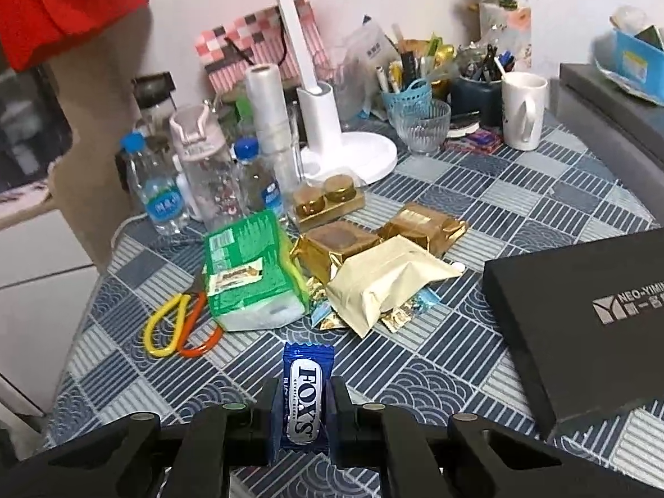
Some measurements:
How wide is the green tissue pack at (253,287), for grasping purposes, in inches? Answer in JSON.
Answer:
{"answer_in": 4.2}
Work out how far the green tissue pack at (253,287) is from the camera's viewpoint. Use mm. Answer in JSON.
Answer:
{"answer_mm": 467}
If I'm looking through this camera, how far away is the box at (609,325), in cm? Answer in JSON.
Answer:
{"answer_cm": 35.2}
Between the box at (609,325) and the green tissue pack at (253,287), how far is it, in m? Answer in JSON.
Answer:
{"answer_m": 0.391}
